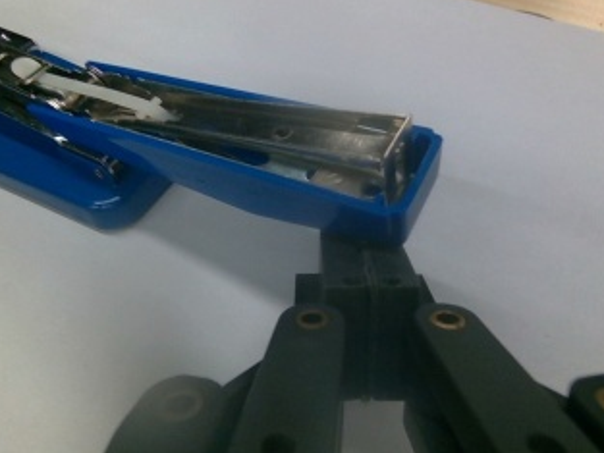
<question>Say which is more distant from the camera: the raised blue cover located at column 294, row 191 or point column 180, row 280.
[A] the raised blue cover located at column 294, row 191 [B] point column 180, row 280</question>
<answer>B</answer>
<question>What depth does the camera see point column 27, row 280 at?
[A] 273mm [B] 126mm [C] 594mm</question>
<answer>B</answer>
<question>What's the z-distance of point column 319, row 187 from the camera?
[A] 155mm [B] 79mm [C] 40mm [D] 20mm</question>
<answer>B</answer>
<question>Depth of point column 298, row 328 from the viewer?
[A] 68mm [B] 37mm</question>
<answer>A</answer>
